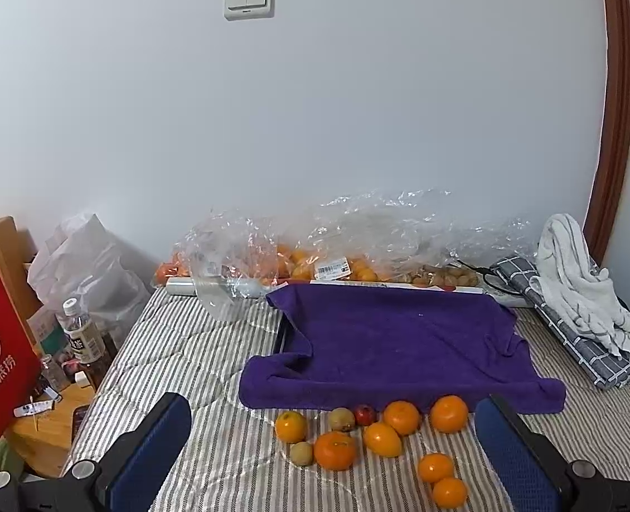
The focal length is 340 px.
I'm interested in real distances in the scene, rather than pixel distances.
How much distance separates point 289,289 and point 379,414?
23.3 cm

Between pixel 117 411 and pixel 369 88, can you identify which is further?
pixel 369 88

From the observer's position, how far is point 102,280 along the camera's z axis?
1.829 feet

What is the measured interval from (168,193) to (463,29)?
65.1 cm

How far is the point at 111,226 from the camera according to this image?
66.8cm

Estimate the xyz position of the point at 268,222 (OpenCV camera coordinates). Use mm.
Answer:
(-85, -61, 624)

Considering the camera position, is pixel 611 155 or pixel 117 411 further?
pixel 611 155

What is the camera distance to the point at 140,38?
505 mm

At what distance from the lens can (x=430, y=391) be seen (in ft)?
1.102

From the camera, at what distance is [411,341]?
45.5 centimetres

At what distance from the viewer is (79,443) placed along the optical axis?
0.922 feet

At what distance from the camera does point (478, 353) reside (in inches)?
16.66

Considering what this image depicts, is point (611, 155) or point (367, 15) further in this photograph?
point (611, 155)

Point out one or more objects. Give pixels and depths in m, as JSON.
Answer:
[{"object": "solid purple towel", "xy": [395, 346], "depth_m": 0.444}, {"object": "wall", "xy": [395, 78], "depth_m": 0.548}]

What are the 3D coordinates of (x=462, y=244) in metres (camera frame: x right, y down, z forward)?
(0.255, -0.024, 0.558)

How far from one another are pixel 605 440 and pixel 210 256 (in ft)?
2.157

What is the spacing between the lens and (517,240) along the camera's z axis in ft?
1.784

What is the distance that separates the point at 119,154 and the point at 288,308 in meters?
0.485
